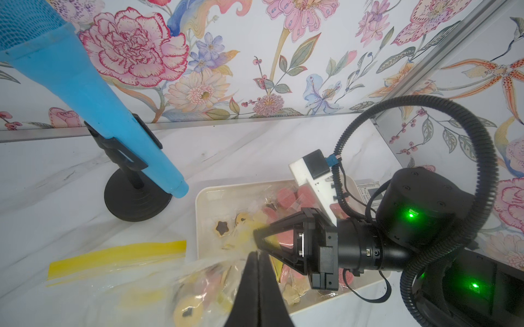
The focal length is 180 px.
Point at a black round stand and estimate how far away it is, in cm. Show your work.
Position in the image: (135, 203)
Edges: (109, 179), (156, 215)
Span in the image = sqrt((156 - 109)**2 + (215 - 179)**2) = 59 px
Real span ~ 10.3 cm
Distance = focal length * real span / span in the image = 180 * 10.3 / 59 = 31.4 cm
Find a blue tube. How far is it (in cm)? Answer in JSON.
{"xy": [51, 59], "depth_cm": 13.0}
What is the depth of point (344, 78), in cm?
51.8
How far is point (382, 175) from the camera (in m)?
0.547
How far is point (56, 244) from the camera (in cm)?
28.1
